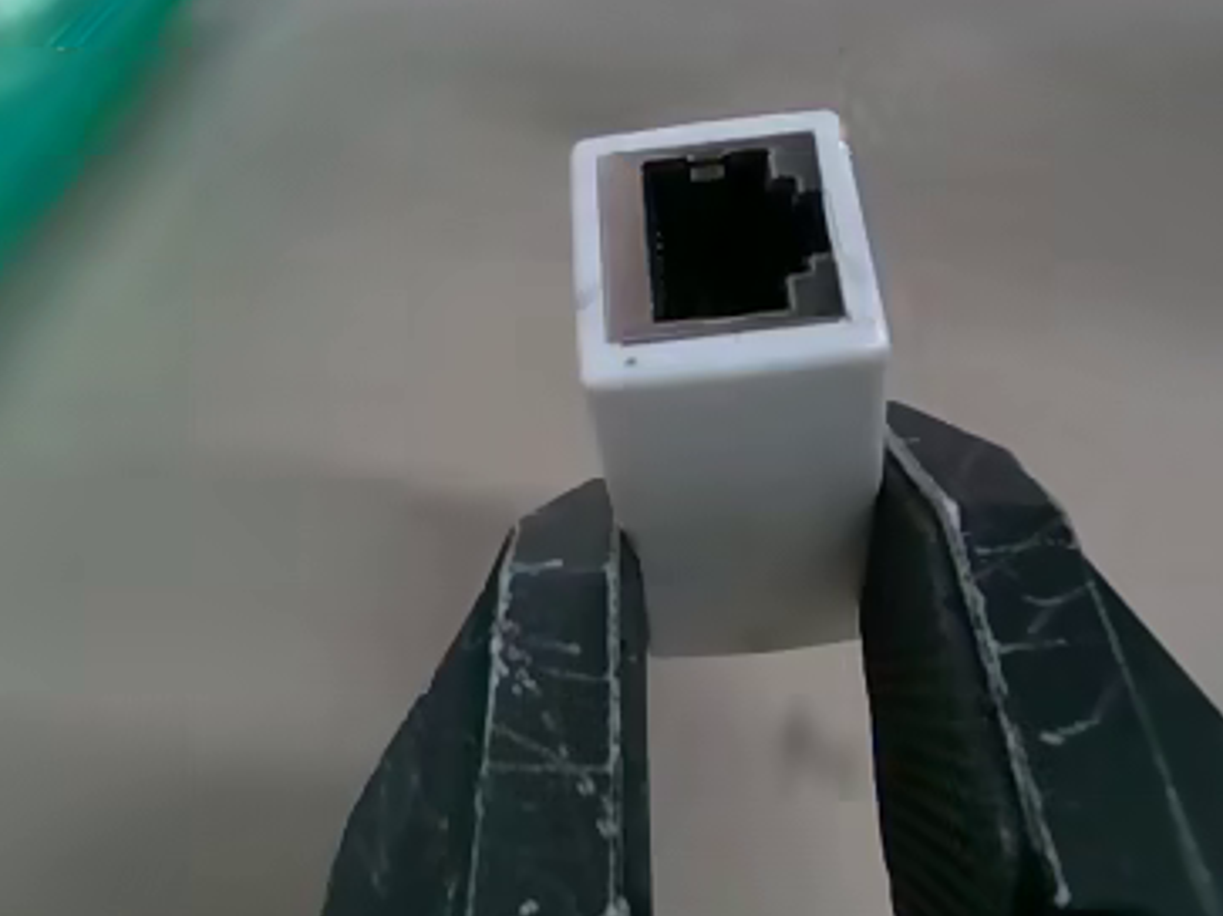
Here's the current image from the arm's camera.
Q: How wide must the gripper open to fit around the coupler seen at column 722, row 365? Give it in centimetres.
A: 1.7
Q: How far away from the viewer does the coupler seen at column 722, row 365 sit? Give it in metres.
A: 0.078
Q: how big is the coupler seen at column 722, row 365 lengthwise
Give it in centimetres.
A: 3.7
